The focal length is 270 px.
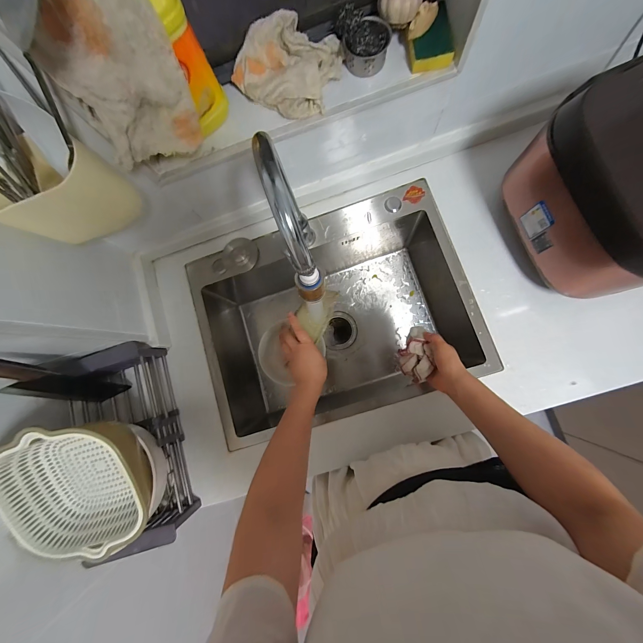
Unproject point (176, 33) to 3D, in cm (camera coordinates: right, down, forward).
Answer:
(-17.7, -35.1, 33.1)

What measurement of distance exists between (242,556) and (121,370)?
0.53 m

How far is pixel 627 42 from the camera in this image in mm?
468

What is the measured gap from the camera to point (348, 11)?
411mm

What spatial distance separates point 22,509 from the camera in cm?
45.3

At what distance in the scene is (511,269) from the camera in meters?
0.57

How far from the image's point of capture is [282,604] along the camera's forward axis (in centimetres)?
23.3

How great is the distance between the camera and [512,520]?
302 mm

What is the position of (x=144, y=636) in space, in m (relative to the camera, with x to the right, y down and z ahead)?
(-0.377, 0.672, 0.580)

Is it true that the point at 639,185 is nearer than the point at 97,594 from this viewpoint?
Yes

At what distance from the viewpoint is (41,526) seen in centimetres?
47.0

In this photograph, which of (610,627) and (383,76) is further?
(383,76)

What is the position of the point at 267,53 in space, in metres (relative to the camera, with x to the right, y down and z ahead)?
(-0.087, -0.429, 0.434)

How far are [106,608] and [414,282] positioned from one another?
99.9cm

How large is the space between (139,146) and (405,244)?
2.017 feet

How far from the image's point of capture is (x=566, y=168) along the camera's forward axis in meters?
0.40

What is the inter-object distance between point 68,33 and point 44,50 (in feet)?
0.10

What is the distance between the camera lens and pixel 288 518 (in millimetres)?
321

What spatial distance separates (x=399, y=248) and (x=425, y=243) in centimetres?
11.9

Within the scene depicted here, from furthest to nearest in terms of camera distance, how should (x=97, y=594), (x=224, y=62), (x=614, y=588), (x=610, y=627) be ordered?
(x=97, y=594)
(x=224, y=62)
(x=614, y=588)
(x=610, y=627)

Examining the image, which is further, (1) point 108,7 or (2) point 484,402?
(2) point 484,402

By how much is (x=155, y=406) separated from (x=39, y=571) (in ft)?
0.96

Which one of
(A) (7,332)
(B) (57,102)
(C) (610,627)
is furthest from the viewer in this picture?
(A) (7,332)
